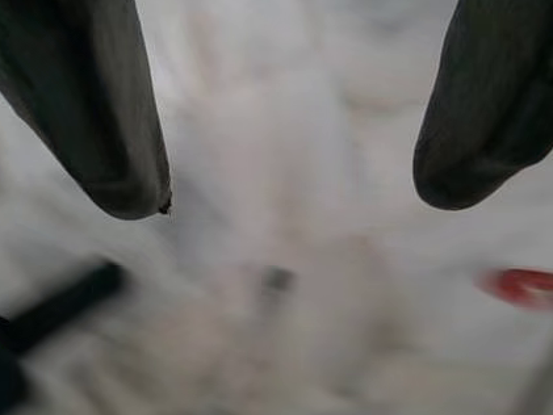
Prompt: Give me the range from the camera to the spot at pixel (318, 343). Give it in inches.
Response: 33.1

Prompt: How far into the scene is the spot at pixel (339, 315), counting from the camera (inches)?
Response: 32.2

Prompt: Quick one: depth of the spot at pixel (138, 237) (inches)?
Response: 33.0

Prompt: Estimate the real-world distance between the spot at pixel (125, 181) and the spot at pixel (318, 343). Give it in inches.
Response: 31.4

